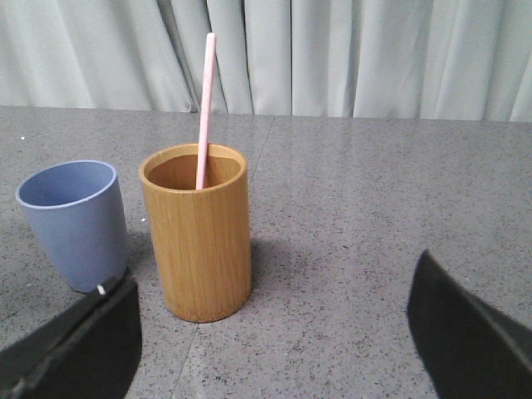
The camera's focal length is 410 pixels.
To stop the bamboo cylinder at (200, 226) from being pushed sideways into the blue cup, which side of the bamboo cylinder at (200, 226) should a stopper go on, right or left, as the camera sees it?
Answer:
Left
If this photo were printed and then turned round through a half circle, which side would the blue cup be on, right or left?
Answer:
Right
